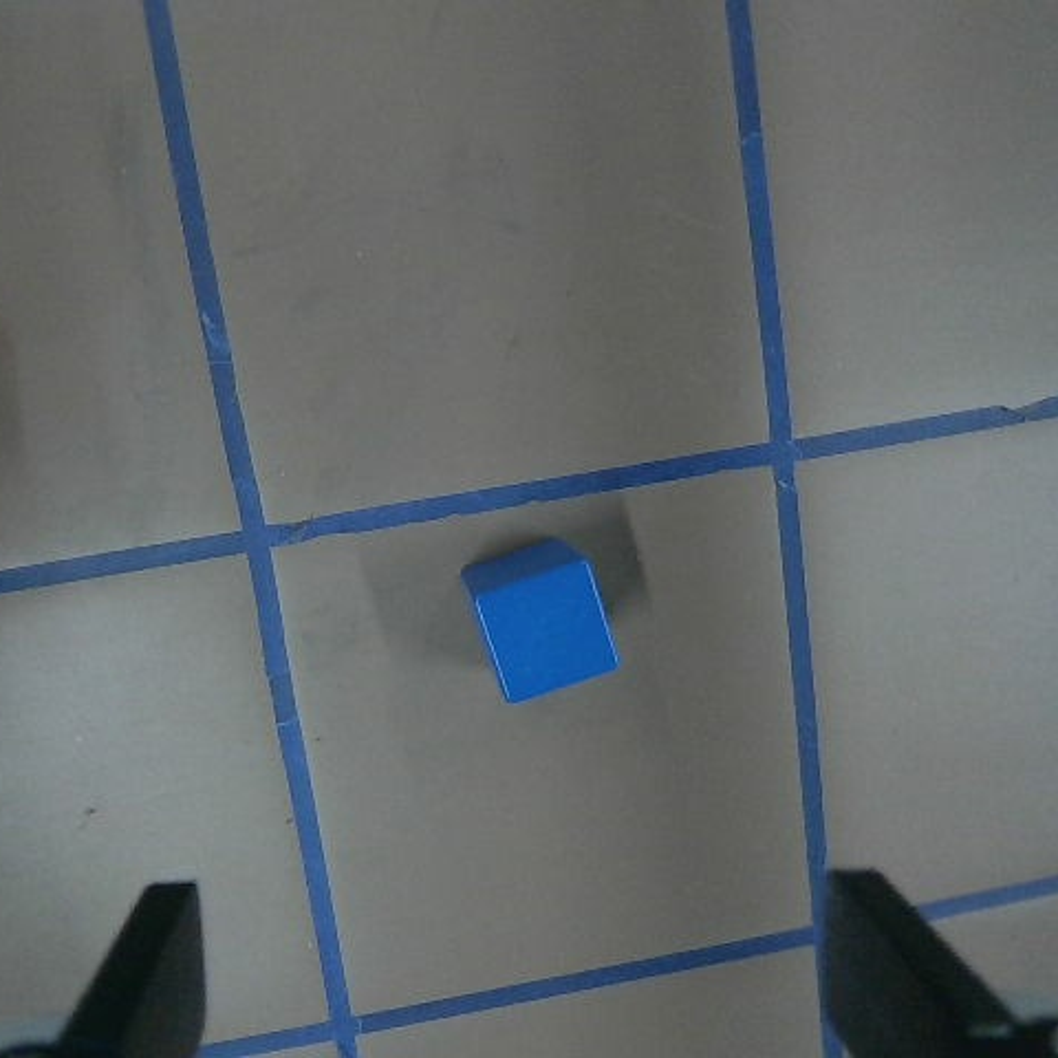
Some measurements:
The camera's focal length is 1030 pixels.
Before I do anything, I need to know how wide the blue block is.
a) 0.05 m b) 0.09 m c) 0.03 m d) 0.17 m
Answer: a
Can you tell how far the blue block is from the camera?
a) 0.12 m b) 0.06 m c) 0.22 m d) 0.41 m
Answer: d
